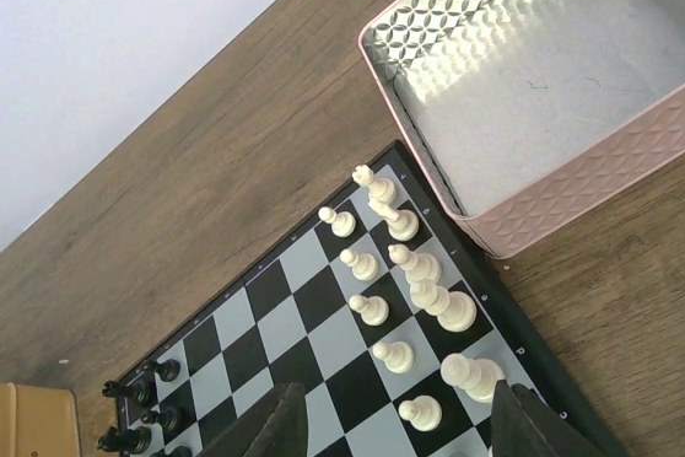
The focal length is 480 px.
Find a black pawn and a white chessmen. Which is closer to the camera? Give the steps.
Black pawn: at (167, 370), depth ≈ 32.2 cm
White chessmen: at (421, 410), depth ≈ 21.8 cm
Compare the depths: 21.8 < 32.2
Closer: white chessmen
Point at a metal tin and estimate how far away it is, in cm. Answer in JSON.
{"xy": [544, 75], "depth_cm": 28.1}
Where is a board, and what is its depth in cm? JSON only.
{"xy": [279, 327], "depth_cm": 29.7}
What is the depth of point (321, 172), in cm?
35.4
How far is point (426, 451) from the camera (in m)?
0.220
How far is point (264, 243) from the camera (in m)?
0.357
